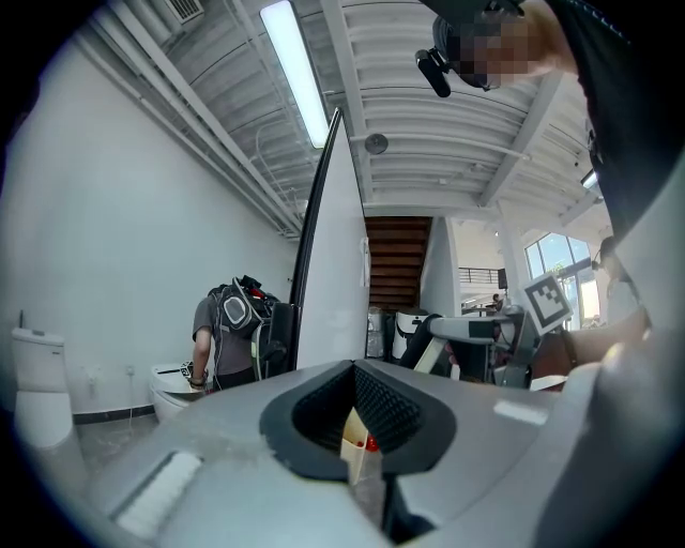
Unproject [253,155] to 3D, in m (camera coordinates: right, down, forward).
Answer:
(-1.199, -1.554, 1.627)

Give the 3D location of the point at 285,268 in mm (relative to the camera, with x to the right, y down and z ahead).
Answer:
(-1207, -158, 3078)

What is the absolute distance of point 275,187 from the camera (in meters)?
2.176

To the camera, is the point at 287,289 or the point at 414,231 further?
the point at 287,289

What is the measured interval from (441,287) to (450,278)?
0.322m

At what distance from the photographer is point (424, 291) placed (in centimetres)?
308.6

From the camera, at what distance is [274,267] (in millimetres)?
2775

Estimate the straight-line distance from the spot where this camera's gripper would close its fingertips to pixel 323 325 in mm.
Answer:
214

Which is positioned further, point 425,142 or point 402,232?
point 402,232

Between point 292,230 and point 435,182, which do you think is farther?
point 292,230

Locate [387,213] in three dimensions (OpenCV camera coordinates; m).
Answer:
(0.608, -0.916, 2.234)

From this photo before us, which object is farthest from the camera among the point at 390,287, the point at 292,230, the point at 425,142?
the point at 390,287

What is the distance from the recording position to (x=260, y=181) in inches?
64.39

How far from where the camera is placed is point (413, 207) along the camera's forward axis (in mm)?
2023

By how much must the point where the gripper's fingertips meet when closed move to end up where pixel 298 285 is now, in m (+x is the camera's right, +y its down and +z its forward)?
(-0.073, -0.041, 0.104)

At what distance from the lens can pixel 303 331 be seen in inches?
8.55

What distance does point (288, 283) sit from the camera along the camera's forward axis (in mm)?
3182

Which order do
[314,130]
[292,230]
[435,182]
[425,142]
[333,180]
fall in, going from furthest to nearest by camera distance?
[292,230] > [435,182] > [425,142] > [314,130] > [333,180]

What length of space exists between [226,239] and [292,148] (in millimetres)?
1432

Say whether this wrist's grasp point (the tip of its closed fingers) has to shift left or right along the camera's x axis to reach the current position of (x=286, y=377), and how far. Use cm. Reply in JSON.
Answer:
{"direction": "left", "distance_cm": 4.3}

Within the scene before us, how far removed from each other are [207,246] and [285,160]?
1455 millimetres

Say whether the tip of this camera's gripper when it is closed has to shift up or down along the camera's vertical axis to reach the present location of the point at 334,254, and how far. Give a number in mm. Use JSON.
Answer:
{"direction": "up", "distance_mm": 104}

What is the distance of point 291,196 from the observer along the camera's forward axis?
238.3 cm

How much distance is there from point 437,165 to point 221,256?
115.09 inches

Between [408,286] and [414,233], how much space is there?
117.2 centimetres

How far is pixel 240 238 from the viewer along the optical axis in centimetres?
205.2

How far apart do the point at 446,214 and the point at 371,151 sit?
1.476m
